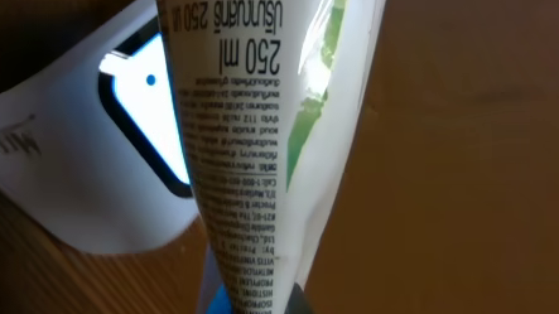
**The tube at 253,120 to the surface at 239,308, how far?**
0.035 m

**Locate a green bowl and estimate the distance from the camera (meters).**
not in view

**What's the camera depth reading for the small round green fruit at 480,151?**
small round green fruit not found

